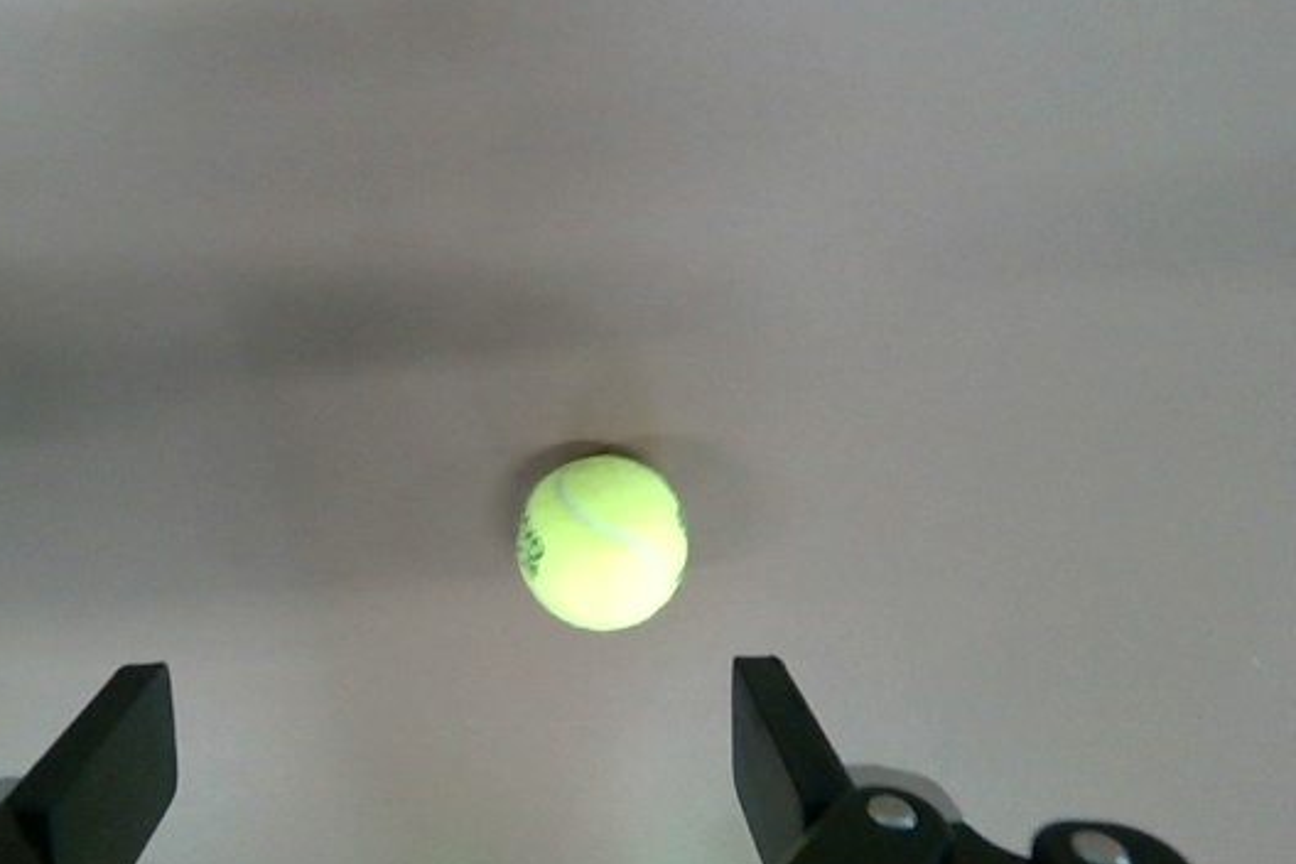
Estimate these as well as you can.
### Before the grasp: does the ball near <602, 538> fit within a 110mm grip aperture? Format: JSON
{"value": true}

